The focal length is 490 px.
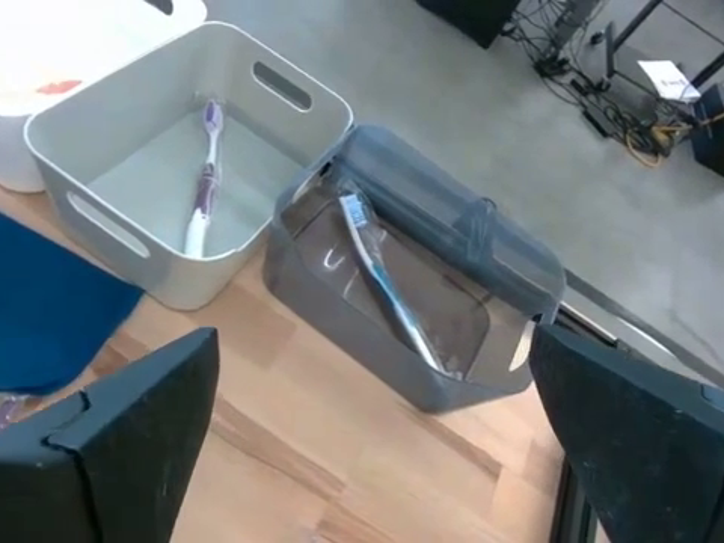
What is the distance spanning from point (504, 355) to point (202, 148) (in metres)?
0.302

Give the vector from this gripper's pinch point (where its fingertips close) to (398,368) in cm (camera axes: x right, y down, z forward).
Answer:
(1.8, 4.7, 22.3)

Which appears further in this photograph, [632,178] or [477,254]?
[632,178]

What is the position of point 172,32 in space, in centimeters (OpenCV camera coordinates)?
(-15.7, -19.9, 39.9)

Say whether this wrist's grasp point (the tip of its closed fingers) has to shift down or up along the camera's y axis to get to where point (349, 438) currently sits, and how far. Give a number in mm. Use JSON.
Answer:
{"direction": "down", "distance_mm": 93}

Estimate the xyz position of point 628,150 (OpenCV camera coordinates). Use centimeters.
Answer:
(138.8, -63.5, 260.6)

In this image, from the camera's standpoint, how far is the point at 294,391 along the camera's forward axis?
0.330 meters

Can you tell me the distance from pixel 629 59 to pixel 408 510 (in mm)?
3332

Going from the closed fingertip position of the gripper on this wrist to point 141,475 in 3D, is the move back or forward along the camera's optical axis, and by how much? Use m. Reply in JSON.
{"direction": "back", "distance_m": 0.038}

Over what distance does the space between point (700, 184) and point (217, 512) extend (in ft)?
10.345

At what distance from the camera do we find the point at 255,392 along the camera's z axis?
1.047 ft

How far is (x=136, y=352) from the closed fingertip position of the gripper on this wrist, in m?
0.246

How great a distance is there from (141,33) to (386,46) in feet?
6.797

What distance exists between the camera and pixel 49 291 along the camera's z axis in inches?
11.73

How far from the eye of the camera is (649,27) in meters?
3.356

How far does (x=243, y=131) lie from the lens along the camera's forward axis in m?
0.426

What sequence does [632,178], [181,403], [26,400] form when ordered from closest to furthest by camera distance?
[181,403] < [26,400] < [632,178]

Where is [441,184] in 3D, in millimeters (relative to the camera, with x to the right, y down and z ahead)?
(61, -67, 385)

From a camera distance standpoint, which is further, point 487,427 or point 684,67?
point 684,67

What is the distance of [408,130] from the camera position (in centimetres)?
201.9

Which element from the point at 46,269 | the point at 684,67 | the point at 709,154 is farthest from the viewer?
the point at 684,67

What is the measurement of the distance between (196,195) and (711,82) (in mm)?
3522

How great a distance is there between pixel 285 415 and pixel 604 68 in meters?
3.131

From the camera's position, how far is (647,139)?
2673 millimetres

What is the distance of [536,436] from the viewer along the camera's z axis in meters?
0.385

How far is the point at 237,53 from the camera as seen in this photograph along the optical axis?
38.8 cm

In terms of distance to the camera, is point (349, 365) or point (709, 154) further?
point (709, 154)
